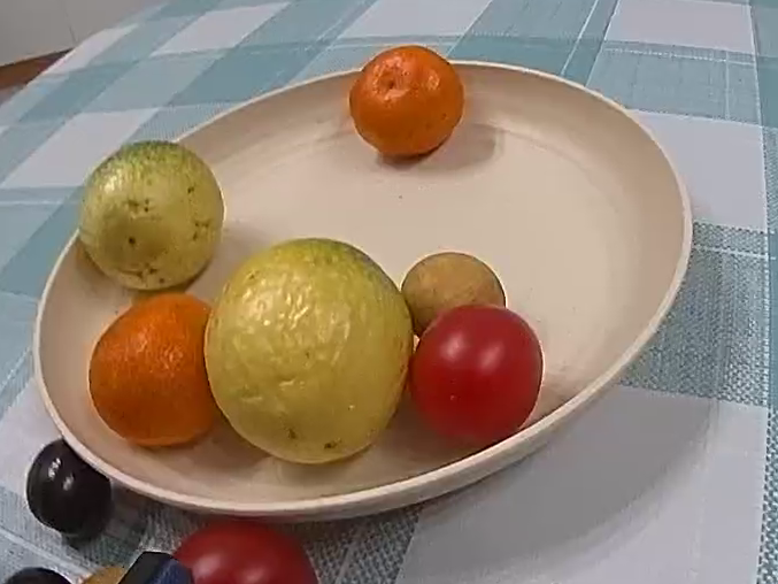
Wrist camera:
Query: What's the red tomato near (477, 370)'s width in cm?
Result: 2.9 centimeters
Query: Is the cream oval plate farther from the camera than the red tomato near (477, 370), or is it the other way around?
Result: the cream oval plate
